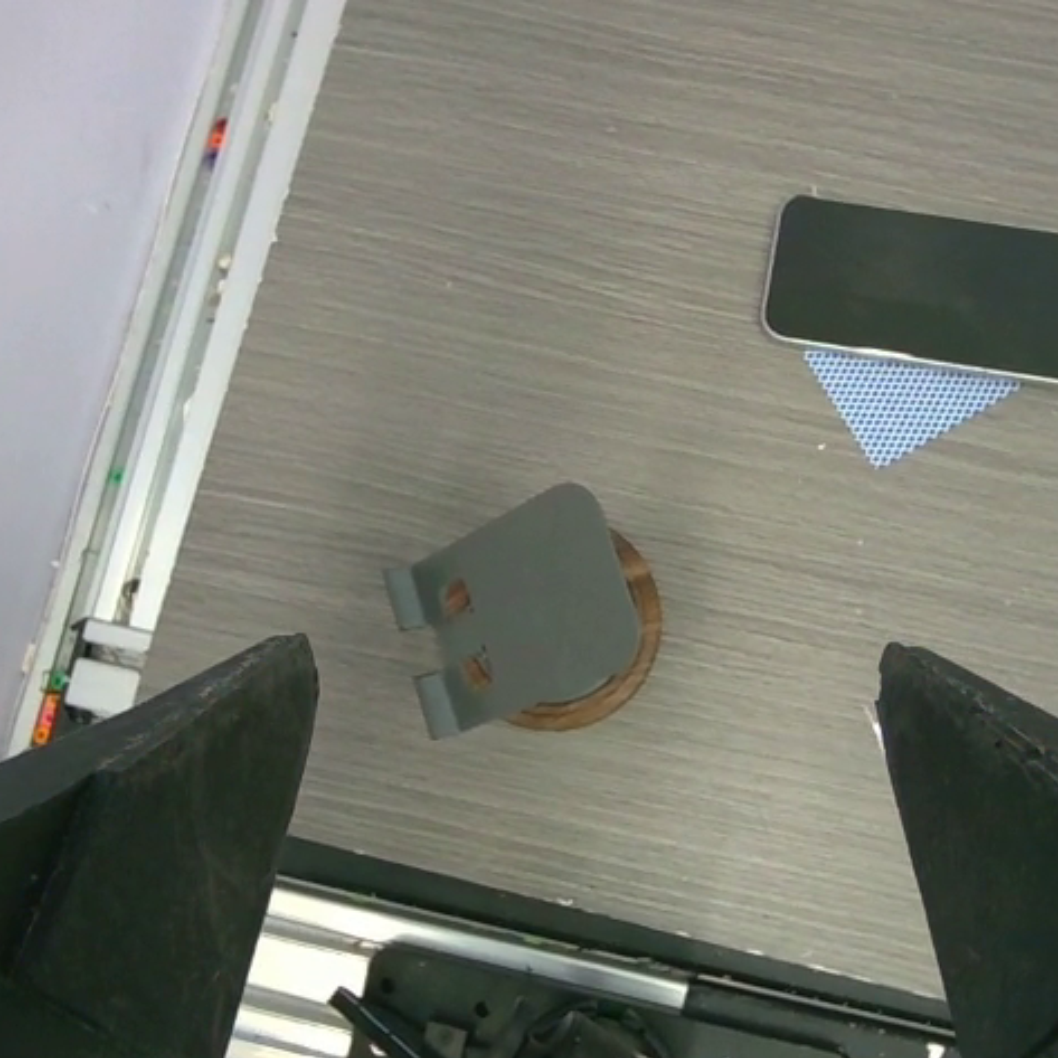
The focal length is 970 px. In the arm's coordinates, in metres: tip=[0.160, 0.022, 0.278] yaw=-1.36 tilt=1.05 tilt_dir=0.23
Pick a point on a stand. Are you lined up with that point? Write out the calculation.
Stand: at (531, 611)
Spot straight below the gripper: (619, 690)
Offset right in the image ≈ -0.030 m
Offset up in the image ≈ 0.026 m
Image right, in the arm's axes = (cos(yaw), sin(yaw)) = (cos(-1.36), sin(-1.36)) = (0.209, -0.978)
Image up, in the arm's axes = (-sin(yaw), cos(yaw)) = (0.978, 0.209)
Move = offset right × image right + offset up × image up = -0.030 × (0.209, -0.978) + 0.026 × (0.978, 0.209) = (0.019, 0.035) m
Goal = tip + move = (0.160, 0.022) + (0.019, 0.035) = (0.179, 0.057) m
Distance to move = √(0.019² + 0.035²) = 0.040 m
Lined up (within 0.02 m)? 0.040 ≥ 0.02, so no
